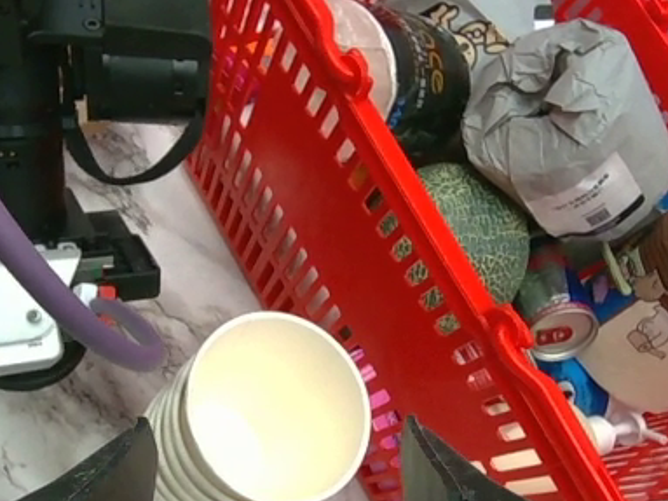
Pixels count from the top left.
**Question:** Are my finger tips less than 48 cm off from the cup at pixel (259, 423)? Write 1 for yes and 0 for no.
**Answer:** 1

